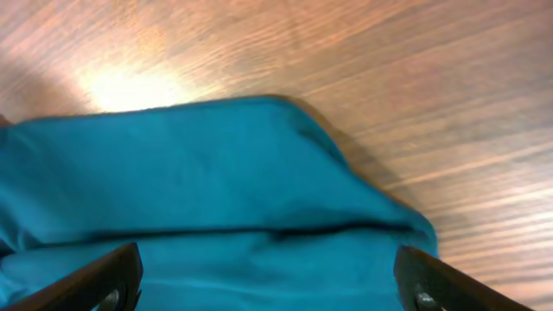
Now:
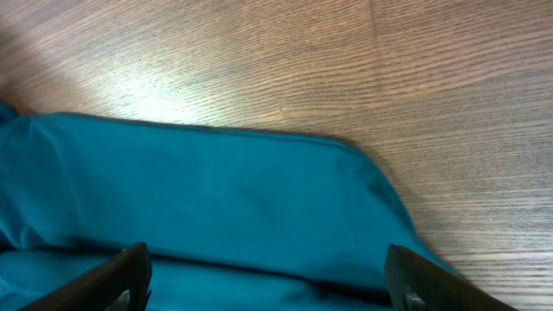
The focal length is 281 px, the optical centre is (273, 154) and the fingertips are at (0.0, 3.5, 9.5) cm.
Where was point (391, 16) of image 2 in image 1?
out of view
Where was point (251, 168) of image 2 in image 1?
[204, 138]
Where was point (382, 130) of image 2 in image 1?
[307, 81]
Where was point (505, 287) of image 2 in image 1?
[435, 203]
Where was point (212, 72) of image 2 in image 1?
[157, 57]
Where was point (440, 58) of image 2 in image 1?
[341, 8]
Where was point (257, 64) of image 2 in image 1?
[192, 42]
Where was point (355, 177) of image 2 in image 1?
[289, 127]
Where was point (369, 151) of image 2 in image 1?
[299, 102]
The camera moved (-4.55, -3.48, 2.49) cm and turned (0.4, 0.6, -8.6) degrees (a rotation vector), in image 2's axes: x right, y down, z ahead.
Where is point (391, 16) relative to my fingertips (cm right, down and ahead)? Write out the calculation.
In image 1: out of view, so can't triangulate
Estimated depth ≈ 18.6 cm
Right of the camera = (x − centre x) × depth / focal length = (391 − 273) × 18.6 / 281 = 7.8 cm
Down from the camera = (y − centre y) × depth / focal length = (16 − 154) × 18.6 / 281 = -9.1 cm
From the fingertips = (right, down, depth) − fingertips = (7.8, -9.1, 18.6) − (0.0, 3.5, 9.5) = (7.8, -12.6, 9.1) cm
If I closed now, would that point be between the fingertips? no
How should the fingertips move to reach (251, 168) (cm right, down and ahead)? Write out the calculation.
In image 1: (204, 138)
Lens distortion: small
With the camera's turn undone = (204, 138) rotated by (-0.4, -0.6, 8.6) degrees = (204, 130)
Shift in x = 204 − 251 = -47 px
Pixels from centre = 204 − 273 = -69 px
Depth = (focal length × move right − pixels from centre × move ahead) / shift = (281 × (-4.55) − (-69) × 2.49) / (-47) = (-1278.55 − (-171.81)) / (-47) = -1106.74 / (-47) = 23.5 cm
Right of the camera = (x − centre x) × depth / focal length = (251 − 273) × 23.5 / 281 = -1.8 cm
Down from the camera = (y − centre y) × depth / focal length = (168 − 154) × 23.5 / 281 = 1.2 cm
From the fingertips = (right, down, depth) − fingertips = (-1.8, 1.2, 23.5) − (0.0, 3.5, 9.5) = (-1.8, -2.3, 14.0) cm
If I closed now, would that point be between the fingertips? no
